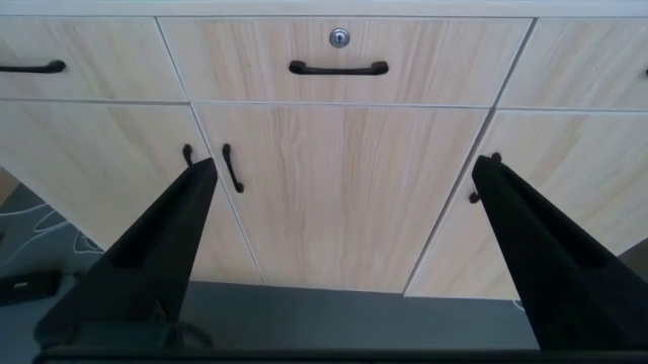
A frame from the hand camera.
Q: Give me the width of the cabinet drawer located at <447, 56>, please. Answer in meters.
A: 0.10
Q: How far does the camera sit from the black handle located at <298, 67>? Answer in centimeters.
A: 40
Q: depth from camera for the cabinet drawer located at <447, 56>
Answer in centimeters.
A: 39
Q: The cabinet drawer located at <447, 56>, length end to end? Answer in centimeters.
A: 41
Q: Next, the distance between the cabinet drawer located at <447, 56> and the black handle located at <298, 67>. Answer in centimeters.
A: 18
